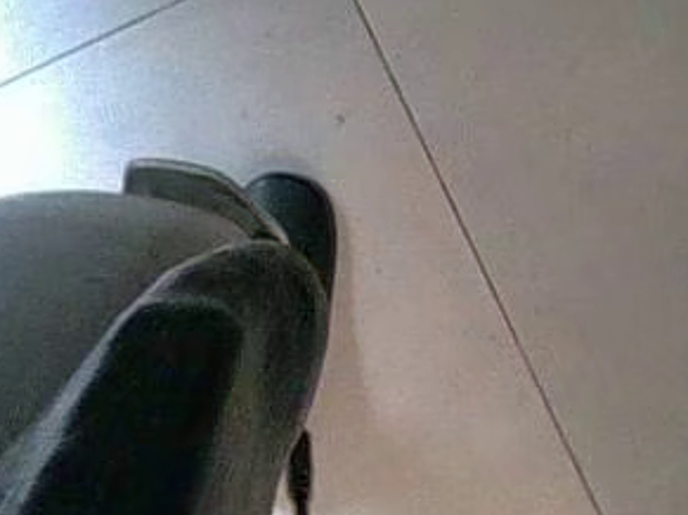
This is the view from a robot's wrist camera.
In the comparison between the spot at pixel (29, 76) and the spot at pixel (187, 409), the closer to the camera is the spot at pixel (187, 409).
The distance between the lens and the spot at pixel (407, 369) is 638 mm.
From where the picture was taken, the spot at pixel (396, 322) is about 633 mm away.
